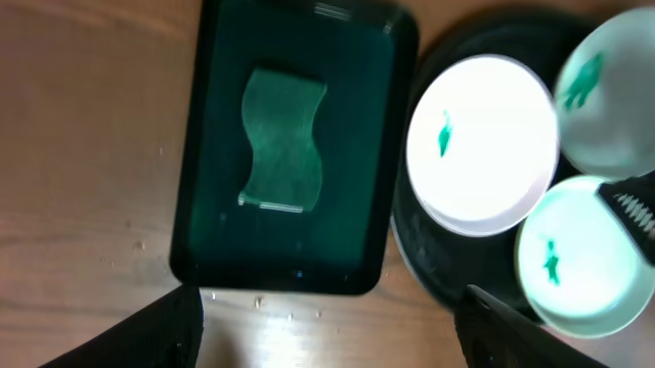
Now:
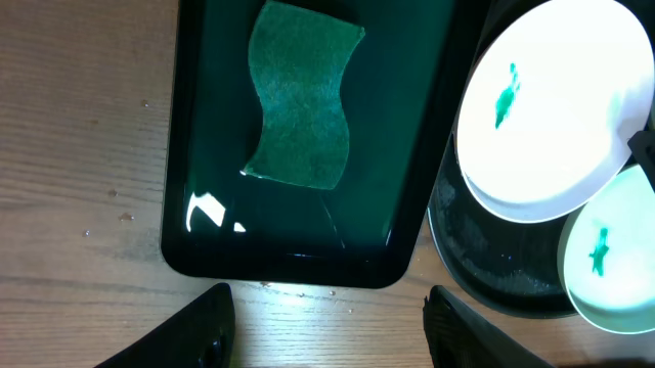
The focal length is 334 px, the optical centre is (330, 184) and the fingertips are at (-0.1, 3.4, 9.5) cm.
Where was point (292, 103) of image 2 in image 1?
[276, 143]
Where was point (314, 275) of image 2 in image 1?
[299, 287]
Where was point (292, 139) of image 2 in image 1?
[276, 170]
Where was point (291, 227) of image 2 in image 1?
[278, 246]
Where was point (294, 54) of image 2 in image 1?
[275, 107]
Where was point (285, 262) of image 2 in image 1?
[274, 278]
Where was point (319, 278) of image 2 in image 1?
[303, 286]
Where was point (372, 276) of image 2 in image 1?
[348, 286]
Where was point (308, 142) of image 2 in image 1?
[289, 172]
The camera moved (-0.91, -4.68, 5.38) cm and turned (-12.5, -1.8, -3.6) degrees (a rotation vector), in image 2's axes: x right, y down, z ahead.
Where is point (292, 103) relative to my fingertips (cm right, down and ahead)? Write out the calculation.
Same point in image 1: (276, 143)
Lens distortion: small
Corrected for the turn = (276, 143) rotated by (12.5, 1.8, 3.6) degrees = (289, 63)
Shift in y = 63 - 103 = -40 px
Pixels from centre = 63 - 184 = -121 px
Depth = (focal length * move down - pixels from centre * move ahead) / shift = (334 * (-4.68) - (-121) * 5.38) / (-40) = (-1563.12 - (-650.98)) / (-40) = -912.14 / (-40) = 22.8 cm
Right of the camera = (x - centre x) * depth / focal length = (292 - 330) * 22.8 / 334 = -2.6 cm
Down from the camera = (y - centre y) * depth / focal length = (103 - 184) * 22.8 / 334 = -5.5 cm
From the fingertips = (right, down, depth) - fingertips = (-2.6, -5.5, 22.8) - (-0.1, 3.4, 9.5) = (-2.5, -8.9, 13.3) cm
Between the fingers? no
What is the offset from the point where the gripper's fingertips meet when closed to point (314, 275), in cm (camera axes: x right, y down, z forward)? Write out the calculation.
Same point in image 1: (299, 287)
Lens distortion: small
Corrected for the turn = (299, 287) rotated by (12.5, 1.8, 3.6) degrees = (307, 209)
Shift in y = 209 - 275 = -66 px
Pixels from centre = 209 - 184 = 25 px
Depth = (focal length * move down - pixels from centre * move ahead) / shift = (334 * (-4.68) - 25 * 5.38) / (-66) = (-1563.12 - 134.5) / (-66) = -1697.62 / (-66) = 25.7 cm
Right of the camera = (x - centre x) * depth / focal length = (314 - 330) * 25.7 / 334 = -1.2 cm
Down from the camera = (y - centre y) * depth / focal length = (275 - 184) * 25.7 / 334 = 7.0 cm
From the fingertips = (right, down, depth) - fingertips = (-1.2, 7.0, 25.7) - (-0.1, 3.4, 9.5) = (-1.1, 3.6, 16.2) cm
Between the fingers? no
